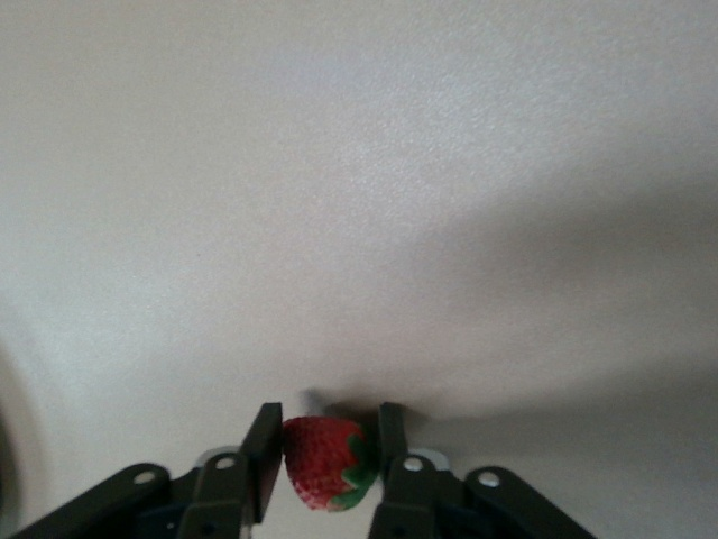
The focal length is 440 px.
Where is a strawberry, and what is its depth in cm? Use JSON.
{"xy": [324, 462], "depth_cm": 14.0}
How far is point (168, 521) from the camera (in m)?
0.104
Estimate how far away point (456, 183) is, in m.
0.133
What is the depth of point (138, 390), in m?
0.213
